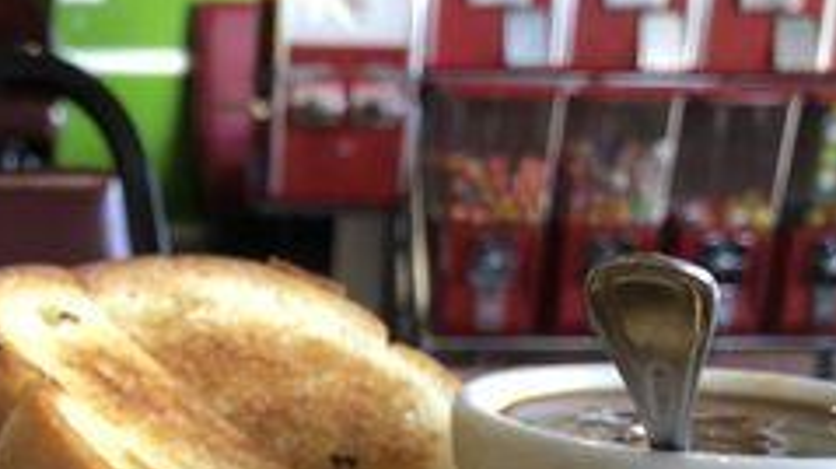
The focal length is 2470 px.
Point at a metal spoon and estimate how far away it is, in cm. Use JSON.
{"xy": [655, 337], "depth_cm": 47.9}
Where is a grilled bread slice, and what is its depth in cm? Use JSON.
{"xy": [302, 379], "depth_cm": 59.0}
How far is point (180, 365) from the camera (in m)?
0.591
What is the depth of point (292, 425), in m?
0.577
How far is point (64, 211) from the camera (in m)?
0.807
